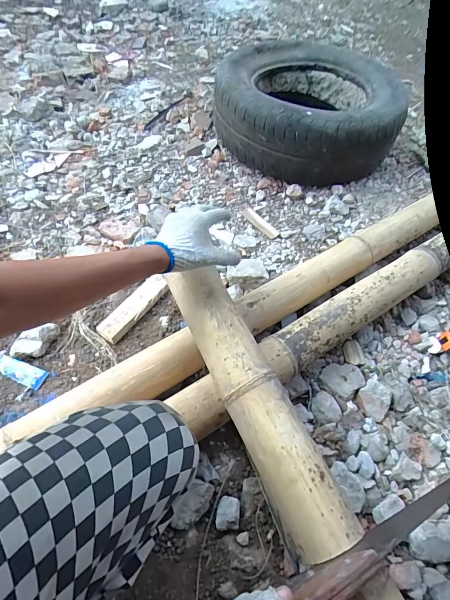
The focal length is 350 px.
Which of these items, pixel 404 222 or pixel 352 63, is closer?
pixel 404 222

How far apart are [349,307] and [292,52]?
1.051 meters

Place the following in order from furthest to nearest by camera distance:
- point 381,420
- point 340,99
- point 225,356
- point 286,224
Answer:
point 340,99
point 286,224
point 381,420
point 225,356

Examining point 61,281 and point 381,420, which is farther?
point 381,420

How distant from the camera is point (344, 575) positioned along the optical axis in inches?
13.97

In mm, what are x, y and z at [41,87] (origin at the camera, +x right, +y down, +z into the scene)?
(-654, -756, 1249)

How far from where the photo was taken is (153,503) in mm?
353

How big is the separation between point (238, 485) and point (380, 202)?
91.9 centimetres

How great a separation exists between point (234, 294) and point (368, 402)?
372 mm

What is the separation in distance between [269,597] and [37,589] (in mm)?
206

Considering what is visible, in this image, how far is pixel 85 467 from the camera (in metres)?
0.332

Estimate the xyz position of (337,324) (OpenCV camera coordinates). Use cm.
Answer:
(23.0, 5.0, 71.2)

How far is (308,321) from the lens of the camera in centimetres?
70.7

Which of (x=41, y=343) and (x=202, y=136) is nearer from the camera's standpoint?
(x=41, y=343)

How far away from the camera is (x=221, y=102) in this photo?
1.100 metres

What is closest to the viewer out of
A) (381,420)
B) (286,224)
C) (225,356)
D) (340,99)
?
(225,356)

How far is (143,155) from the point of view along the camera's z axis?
3.694 feet

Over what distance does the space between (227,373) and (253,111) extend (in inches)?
31.01

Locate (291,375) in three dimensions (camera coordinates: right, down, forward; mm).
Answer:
(125, 142, 659)

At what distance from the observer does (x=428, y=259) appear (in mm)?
837

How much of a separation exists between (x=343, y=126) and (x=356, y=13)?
5.386ft

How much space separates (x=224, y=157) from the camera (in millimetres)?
1159

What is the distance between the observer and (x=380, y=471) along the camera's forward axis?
68.5cm
